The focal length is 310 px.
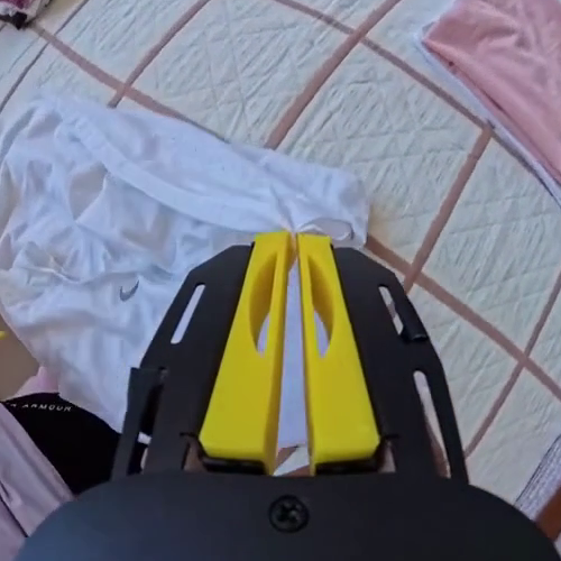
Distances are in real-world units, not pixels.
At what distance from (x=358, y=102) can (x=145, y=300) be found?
11.74 inches

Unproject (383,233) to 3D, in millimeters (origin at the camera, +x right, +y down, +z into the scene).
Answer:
(101, -46, 297)

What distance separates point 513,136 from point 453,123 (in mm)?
79

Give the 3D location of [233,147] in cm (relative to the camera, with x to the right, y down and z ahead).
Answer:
(-4.7, -13.0, 29.1)

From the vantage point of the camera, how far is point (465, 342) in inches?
11.77

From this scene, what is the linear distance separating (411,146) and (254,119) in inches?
6.50

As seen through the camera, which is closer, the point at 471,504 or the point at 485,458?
the point at 471,504

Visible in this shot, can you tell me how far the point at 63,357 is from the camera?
319 millimetres

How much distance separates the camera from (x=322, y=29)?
0.952 ft

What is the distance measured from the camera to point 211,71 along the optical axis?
293 mm

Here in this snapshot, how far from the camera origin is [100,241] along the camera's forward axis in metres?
0.294

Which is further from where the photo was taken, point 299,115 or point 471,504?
point 299,115

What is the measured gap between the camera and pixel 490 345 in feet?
0.981

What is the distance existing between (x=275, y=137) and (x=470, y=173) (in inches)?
8.45

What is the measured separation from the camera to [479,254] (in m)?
0.296

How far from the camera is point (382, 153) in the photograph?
0.967 feet

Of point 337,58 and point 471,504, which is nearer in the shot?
point 471,504

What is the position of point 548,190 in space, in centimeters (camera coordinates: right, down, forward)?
(32.9, -11.2, 29.2)

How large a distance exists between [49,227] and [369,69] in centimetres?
39.5

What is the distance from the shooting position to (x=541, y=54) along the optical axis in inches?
9.42

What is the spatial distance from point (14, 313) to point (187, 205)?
0.904 ft
